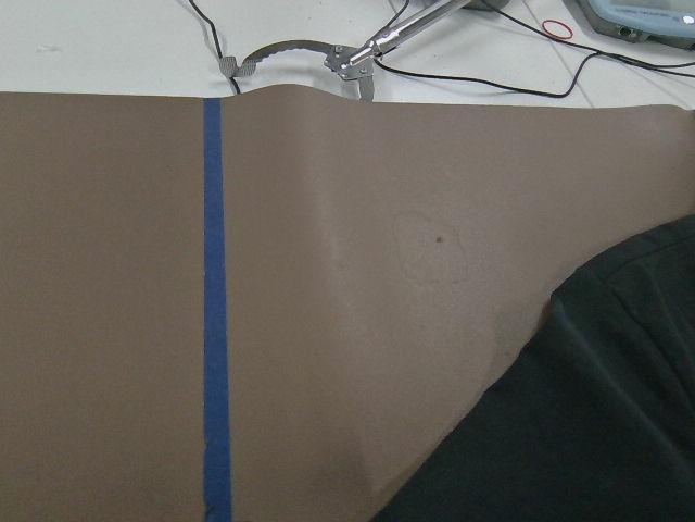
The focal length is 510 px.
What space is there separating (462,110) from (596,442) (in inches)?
8.93

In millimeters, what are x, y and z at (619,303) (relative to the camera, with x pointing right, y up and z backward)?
(144, -21, -267)

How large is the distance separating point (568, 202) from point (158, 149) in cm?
24.7

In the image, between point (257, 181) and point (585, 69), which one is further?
point (585, 69)

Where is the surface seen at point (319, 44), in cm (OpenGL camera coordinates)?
(-2.8, 22.2, -50.9)

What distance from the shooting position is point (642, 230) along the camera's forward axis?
31.1 centimetres

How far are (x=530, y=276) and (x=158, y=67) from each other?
403 millimetres

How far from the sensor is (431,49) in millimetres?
583

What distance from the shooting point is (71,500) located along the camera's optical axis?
0.597ft

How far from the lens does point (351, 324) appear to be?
0.241m

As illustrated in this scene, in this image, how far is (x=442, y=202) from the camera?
29.7cm

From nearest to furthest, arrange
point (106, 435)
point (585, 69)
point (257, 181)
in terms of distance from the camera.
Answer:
point (106, 435) < point (257, 181) < point (585, 69)

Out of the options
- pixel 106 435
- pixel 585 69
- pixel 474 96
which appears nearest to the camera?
pixel 106 435

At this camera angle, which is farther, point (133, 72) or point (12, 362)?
point (133, 72)

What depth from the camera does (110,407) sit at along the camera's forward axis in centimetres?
20.2

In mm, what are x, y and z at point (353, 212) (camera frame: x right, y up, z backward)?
(3, 29, -281)

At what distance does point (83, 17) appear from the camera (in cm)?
51.1

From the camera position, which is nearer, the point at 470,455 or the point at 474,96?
the point at 470,455

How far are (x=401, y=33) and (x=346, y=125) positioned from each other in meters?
0.262

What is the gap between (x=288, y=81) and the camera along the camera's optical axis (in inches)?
19.98

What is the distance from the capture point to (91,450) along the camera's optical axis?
0.192 m

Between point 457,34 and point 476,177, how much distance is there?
37.6 centimetres

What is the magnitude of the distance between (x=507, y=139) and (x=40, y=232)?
281mm
